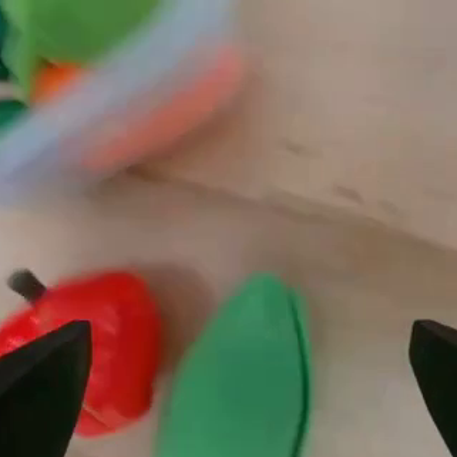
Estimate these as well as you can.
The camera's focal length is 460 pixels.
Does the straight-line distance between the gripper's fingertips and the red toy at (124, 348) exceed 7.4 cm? No.
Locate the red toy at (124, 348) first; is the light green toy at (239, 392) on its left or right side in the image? right
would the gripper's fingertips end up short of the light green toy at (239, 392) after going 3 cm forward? No.
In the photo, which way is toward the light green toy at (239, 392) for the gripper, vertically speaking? down
